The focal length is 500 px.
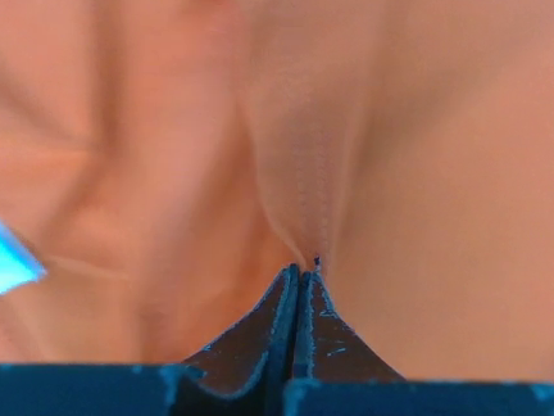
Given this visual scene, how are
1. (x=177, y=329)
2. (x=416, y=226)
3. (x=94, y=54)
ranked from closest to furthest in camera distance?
1. (x=94, y=54)
2. (x=177, y=329)
3. (x=416, y=226)

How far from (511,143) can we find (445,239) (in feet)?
0.156

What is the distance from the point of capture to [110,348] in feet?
0.580

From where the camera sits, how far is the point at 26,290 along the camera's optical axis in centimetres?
17.9

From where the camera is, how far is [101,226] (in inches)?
6.37

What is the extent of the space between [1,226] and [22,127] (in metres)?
0.034

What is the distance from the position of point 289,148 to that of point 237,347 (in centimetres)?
8.6

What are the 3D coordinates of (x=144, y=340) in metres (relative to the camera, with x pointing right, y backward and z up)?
(-0.044, -0.172, -0.045)

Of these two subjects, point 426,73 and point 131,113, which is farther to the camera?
point 426,73

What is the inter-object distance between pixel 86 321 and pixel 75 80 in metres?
0.079

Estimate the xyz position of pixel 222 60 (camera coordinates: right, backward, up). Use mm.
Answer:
(-16, -155, 44)

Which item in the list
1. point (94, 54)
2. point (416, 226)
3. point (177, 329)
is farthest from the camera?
point (416, 226)

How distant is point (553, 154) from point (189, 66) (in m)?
0.151

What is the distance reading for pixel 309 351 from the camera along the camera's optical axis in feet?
0.282

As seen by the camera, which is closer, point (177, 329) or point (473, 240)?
point (177, 329)

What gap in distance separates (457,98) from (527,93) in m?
0.034

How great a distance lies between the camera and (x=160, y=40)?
0.154 meters

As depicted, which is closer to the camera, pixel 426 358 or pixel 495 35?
pixel 495 35

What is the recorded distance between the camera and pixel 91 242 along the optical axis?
0.536 ft

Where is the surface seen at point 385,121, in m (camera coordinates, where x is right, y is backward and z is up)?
(0.038, -0.175, 0.030)

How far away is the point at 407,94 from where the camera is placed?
0.578ft

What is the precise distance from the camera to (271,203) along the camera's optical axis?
0.166m

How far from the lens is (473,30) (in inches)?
7.37
